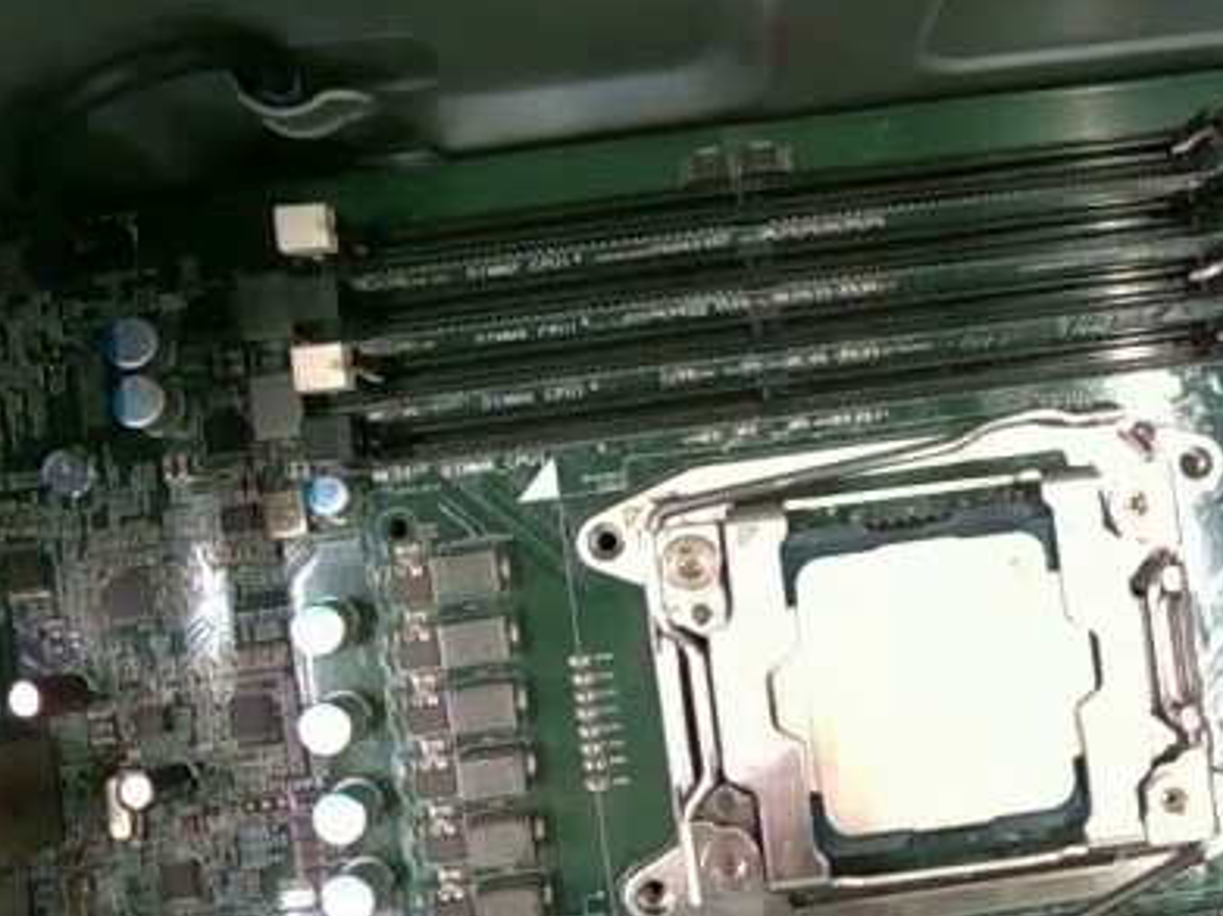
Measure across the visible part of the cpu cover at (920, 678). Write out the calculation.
Real span ≈ 8.5 cm
Endpoints: (660, 721), (1201, 632)
Apparent span = √((1201 - 660)² + (721 - 632)²) = 548 px
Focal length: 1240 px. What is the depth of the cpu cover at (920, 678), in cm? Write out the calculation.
Distance = focal length · real span / apparent span = 1240 · 8.5 / 548 = 19.2 cm
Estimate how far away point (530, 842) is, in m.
0.187
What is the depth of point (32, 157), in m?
0.159
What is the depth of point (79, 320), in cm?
19.3
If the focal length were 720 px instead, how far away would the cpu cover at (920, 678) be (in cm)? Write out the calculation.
Distance = focal length · real span / apparent span = 720 · 8.5 / 548 = 11.2 cm
